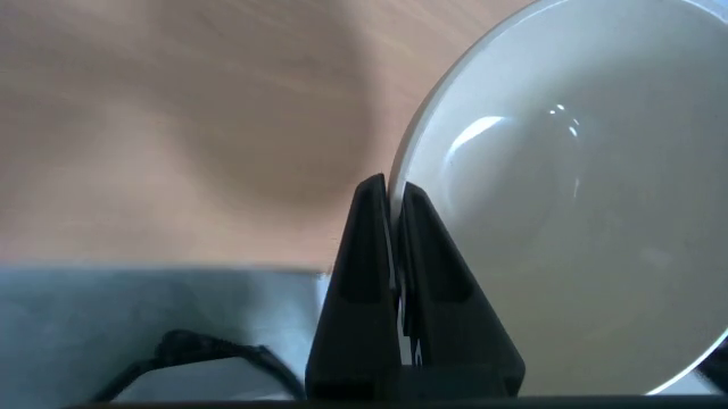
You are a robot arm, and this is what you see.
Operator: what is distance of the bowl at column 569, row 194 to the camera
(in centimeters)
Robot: Estimated at 17.3 cm.
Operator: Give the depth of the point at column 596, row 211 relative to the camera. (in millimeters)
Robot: I'd estimate 173 mm.
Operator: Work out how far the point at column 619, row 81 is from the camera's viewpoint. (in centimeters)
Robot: Its depth is about 14.7 cm.
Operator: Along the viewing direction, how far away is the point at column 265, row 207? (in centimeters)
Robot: About 19.6 cm.
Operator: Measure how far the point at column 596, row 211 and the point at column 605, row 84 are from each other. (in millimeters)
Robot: 59 mm or so.
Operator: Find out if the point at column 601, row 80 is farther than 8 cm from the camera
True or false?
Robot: True.
